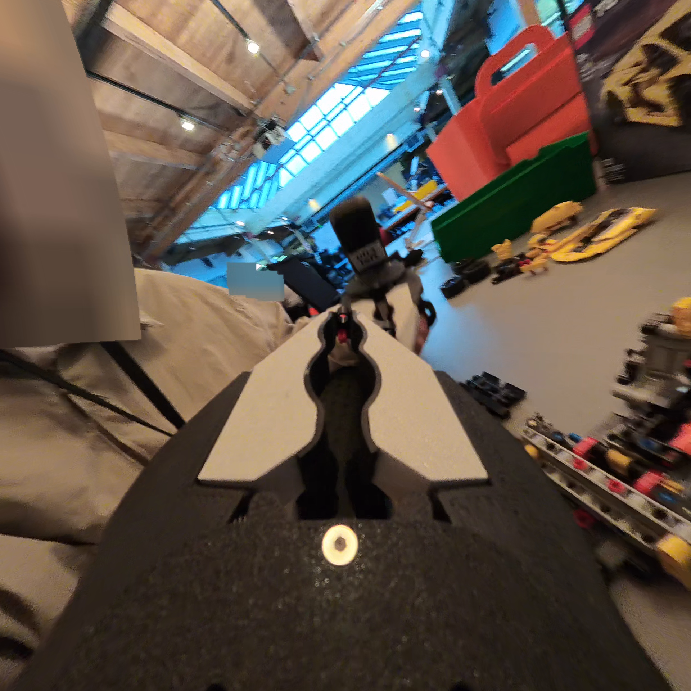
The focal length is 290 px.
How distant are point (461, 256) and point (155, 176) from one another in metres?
5.597

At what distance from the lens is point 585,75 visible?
45.1cm

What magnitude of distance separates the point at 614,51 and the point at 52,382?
787mm

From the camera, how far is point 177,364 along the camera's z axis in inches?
14.08

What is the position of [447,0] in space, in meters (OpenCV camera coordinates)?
(1.584, -5.360, 4.500)

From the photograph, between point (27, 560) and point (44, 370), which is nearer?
point (27, 560)

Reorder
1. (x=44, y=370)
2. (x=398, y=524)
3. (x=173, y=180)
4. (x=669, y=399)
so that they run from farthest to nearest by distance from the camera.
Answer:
(x=173, y=180), (x=44, y=370), (x=669, y=399), (x=398, y=524)

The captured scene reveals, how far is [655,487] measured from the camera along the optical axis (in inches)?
5.01

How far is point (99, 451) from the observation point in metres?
0.271

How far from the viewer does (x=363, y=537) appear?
5.1 centimetres

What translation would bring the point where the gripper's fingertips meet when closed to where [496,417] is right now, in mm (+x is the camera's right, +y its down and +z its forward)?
(127, 75, 90)

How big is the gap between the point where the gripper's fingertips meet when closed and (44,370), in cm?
30.7

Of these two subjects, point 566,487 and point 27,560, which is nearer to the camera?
point 566,487

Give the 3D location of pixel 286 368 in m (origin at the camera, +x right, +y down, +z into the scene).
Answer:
(-0.020, 0.008, 0.096)

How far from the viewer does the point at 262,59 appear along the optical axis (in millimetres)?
3918

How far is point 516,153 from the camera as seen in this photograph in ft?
2.253

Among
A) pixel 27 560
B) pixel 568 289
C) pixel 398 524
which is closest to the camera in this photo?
pixel 398 524

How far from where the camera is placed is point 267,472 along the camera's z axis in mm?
65

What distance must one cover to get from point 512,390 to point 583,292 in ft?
0.518

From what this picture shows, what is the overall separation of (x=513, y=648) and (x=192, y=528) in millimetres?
55

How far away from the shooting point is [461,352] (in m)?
0.357

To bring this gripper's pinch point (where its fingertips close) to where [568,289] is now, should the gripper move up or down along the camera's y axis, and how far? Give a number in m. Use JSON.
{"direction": "up", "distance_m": 0.049}

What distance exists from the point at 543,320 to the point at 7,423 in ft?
1.649

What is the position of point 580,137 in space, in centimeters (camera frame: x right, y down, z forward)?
(41.4, -36.7, 51.1)

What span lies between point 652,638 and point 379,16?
599.8 centimetres

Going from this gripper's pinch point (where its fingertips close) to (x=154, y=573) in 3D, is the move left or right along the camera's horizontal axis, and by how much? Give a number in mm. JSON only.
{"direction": "left", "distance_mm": 30}

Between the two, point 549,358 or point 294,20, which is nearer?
point 549,358
